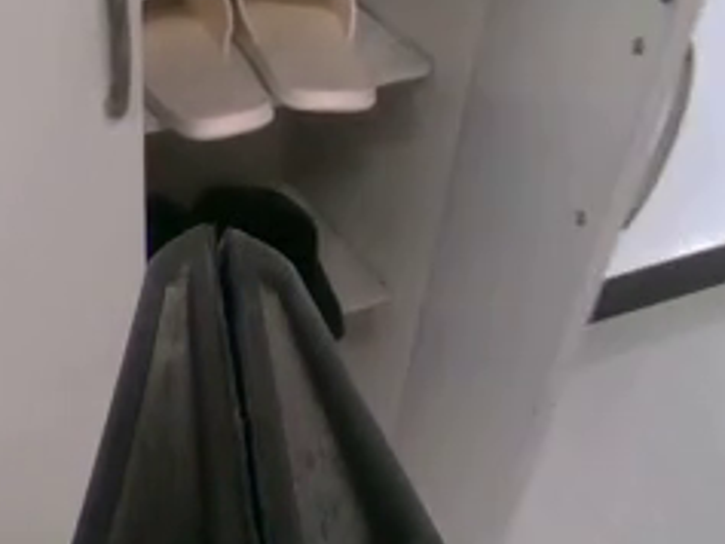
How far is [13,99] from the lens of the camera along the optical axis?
0.436 metres

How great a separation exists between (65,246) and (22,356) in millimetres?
74

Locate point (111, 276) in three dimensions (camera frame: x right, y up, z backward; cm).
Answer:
(-13.5, -0.2, -52.2)

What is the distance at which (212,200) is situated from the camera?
0.818 m

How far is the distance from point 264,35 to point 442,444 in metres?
0.329

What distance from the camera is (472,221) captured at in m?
0.676

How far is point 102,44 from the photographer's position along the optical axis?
44.4cm

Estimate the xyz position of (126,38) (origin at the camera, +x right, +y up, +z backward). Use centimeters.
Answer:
(-10.8, 10.7, -44.9)

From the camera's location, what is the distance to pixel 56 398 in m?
0.554

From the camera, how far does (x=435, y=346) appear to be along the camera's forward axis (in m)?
0.750

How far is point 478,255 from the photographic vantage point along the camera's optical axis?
0.681 meters

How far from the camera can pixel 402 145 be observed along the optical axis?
713 mm

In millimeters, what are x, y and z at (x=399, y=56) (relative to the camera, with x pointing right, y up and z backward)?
(19, 137, -660)

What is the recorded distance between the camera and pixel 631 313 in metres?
1.267

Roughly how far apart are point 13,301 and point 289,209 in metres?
0.313
